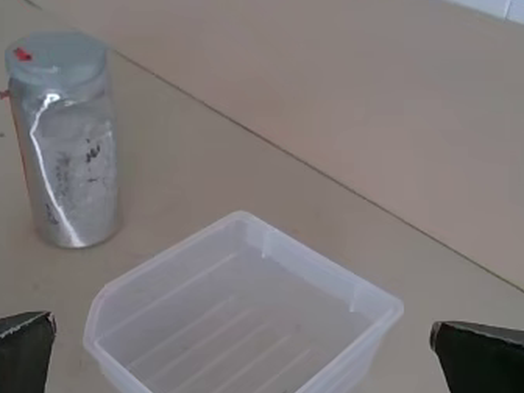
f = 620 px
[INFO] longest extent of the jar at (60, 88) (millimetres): 119
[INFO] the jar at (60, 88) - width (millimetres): 50
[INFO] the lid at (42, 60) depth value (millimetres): 310
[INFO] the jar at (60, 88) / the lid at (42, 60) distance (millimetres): 20
